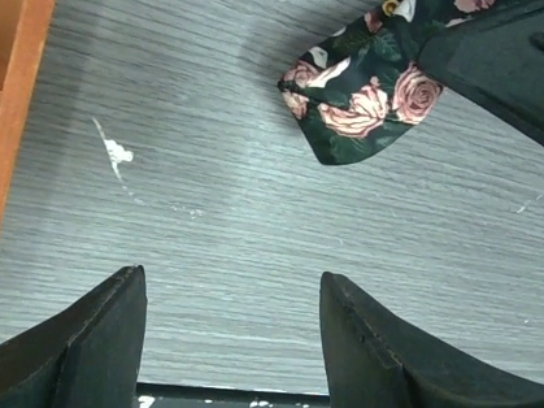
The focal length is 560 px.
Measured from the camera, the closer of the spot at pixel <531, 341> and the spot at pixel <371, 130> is the spot at pixel <371, 130>.
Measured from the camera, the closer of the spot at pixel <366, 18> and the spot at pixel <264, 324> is the spot at pixel <366, 18>.
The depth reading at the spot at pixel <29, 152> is 19 centimeters.
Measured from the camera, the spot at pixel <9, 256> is 20 centimeters away.
